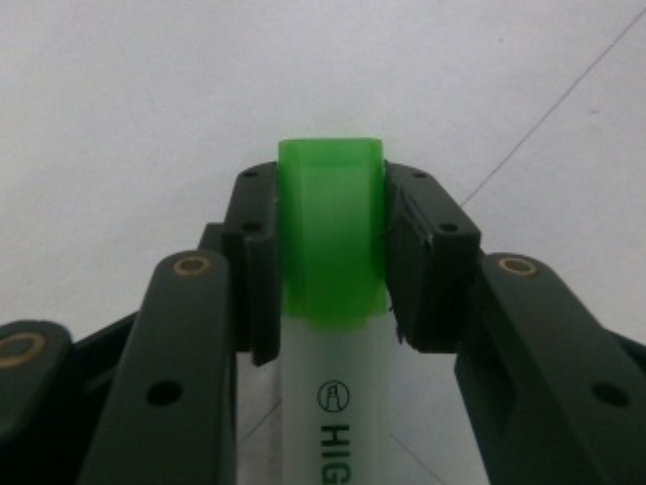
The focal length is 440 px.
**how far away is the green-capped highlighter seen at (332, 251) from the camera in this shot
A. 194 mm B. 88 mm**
B

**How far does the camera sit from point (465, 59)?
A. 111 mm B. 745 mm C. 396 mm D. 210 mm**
A

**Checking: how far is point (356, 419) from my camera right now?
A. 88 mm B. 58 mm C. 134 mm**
A

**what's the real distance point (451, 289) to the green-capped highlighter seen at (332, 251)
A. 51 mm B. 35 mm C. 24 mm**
C

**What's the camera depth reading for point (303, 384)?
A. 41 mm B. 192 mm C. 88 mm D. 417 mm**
C

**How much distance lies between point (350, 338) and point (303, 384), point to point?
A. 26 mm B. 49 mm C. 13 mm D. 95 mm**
C

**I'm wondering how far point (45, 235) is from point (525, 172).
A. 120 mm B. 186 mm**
A

